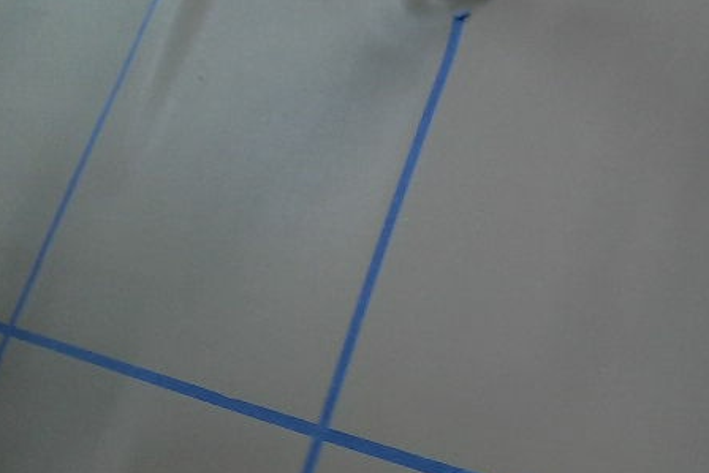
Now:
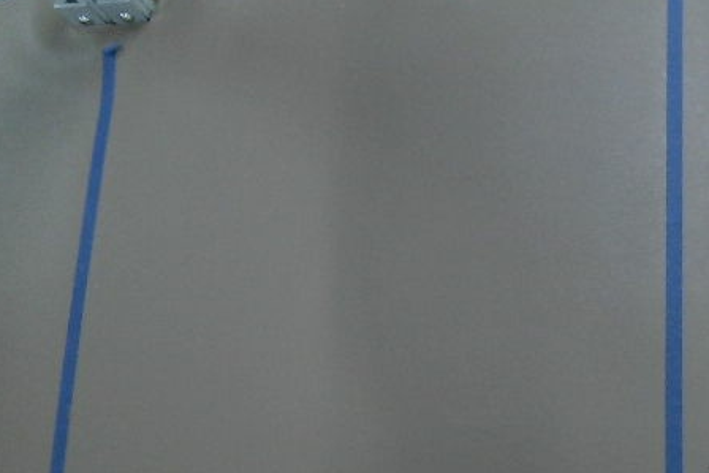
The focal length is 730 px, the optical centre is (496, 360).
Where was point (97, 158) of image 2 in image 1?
[430, 108]
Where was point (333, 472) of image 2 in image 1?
[580, 427]
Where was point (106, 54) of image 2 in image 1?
[456, 19]
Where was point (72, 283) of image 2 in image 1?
[387, 214]
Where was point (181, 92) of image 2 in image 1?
[514, 54]
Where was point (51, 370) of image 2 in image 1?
[355, 286]
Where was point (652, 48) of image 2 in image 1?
out of view
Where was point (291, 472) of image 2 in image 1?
[540, 418]
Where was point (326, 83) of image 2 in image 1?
[652, 52]
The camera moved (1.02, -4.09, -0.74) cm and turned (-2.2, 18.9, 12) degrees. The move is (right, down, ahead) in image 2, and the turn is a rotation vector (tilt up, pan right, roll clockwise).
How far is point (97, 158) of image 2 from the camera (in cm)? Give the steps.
Match in image 1: (430, 108)
Lens distortion: small
Corrected for the turn = (430, 108) rotated by (2.2, -18.9, -12) degrees = (105, 97)
Disparity in y = 97 − 158 = -61 px
Pixels from centre = 97 − 360 = -263 px
Depth = (focal length × move down − pixels from centre × move ahead) ÷ disparity = (730 × (-4.09) − (-263) × (-0.74)) ÷ (-61) = (-2985.7 − 194.62) ÷ (-61) = -3180.32 ÷ (-61) = 52.1 cm
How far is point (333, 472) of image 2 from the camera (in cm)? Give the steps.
Match in image 1: (580, 427)
Lens distortion: small
Corrected for the turn = (580, 427) rotated by (2.2, -18.9, -12) degrees = (348, 406)
Disparity in y = 406 − 472 = -66 px
Pixels from centre = 406 − 360 = 46 px
Depth = (focal length × move down − pixels from centre × move ahead) ÷ disparity = (730 × (-4.09) − 46 × (-0.74)) ÷ (-66) = (-2985.7 − (-34.04)) ÷ (-66) = -2951.66 ÷ (-66) = 44.7 cm
